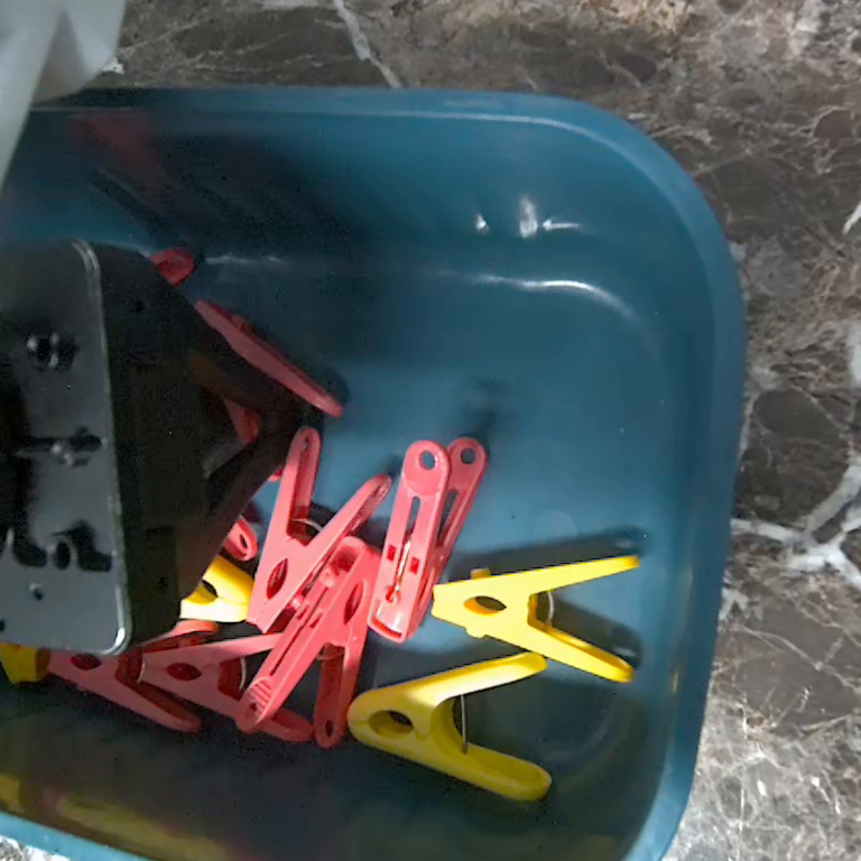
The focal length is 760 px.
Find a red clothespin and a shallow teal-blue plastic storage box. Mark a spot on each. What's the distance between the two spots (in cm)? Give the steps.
Red clothespin: pixel (437, 491), depth ≈ 19.9 cm
Shallow teal-blue plastic storage box: pixel (474, 253), depth ≈ 21.4 cm
Gap in the image plane ≈ 6.3 cm
Depth gap = 21.4 − 19.9 = 1.5 cm
Total distance = √(gap in the image plane² + depth gap²) = √(6.3² + 1.5²) = 6.5 cm
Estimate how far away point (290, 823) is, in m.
0.19
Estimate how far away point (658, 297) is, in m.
0.19
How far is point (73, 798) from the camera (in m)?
0.19
